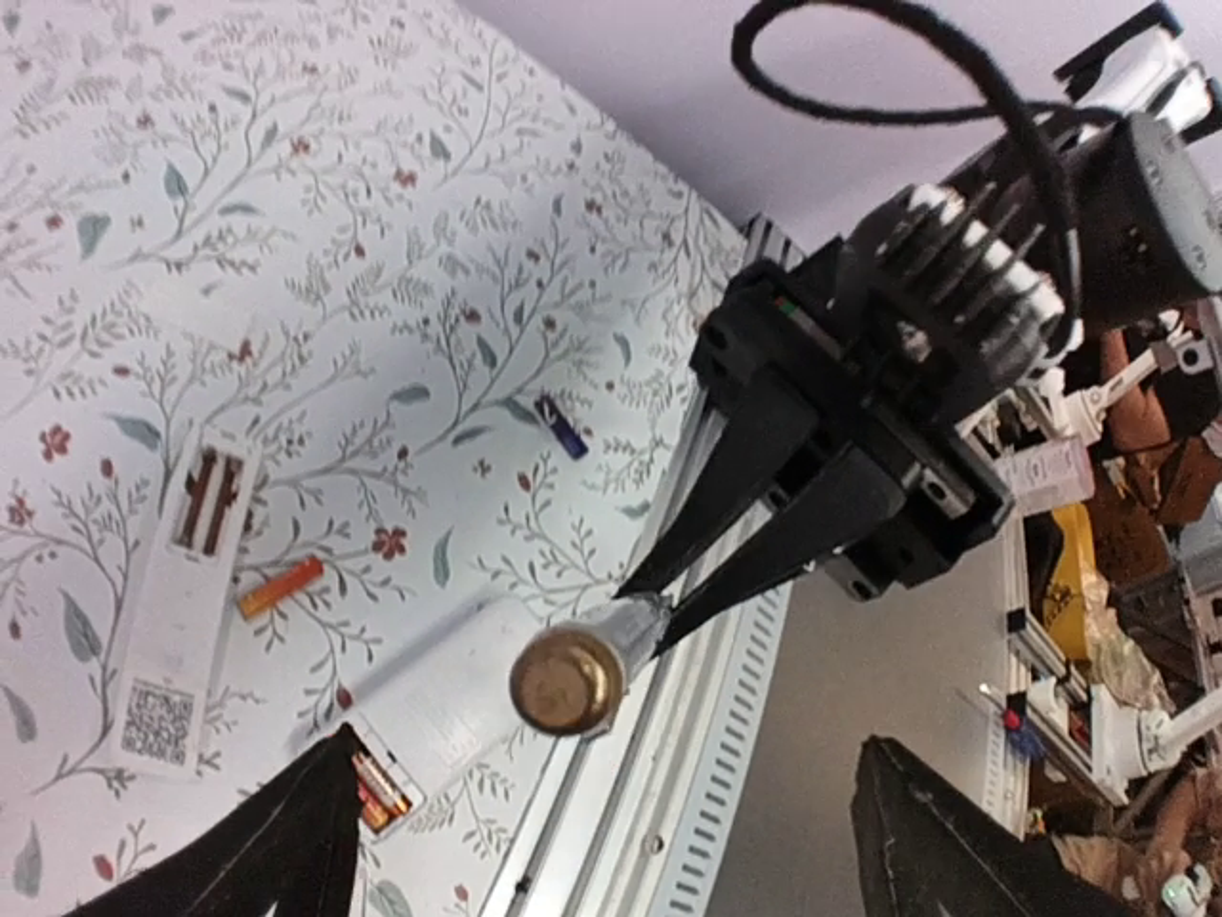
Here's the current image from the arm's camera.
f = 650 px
The black-and-gold battery @ (566, 679) and the orange battery @ (308, 572): distance? Give it in inches. Number only.
9.0
To grasp the black-and-gold battery @ (566, 679), what opening width is needed? Give it in inches. Number only.
0.5
Checking: how far is the QR-code remote from my camera right now? Give it in inches. Number only.
7.5
What depth does the camera see the orange battery @ (308, 572) at? Give it in inches. Number only.
10.3
Estimate how far from the lens the black-and-gold battery @ (566, 679) is. Give it in inches. Number only.
2.8
